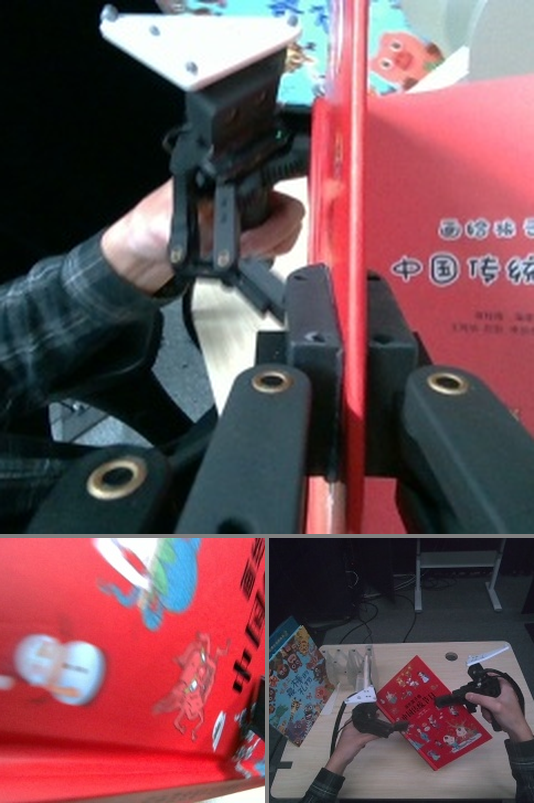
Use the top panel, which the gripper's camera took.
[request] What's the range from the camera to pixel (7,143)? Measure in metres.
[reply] It's roughly 1.139m from the lens.
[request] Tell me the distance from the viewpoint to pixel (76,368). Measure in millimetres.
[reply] Looks like 469mm.
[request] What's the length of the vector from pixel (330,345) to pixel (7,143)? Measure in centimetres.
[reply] Close to 126.2cm.
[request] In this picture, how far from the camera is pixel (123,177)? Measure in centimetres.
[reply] Roughly 127.8cm.
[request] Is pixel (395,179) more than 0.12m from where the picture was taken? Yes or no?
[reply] yes
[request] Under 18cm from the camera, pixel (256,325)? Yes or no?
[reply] no
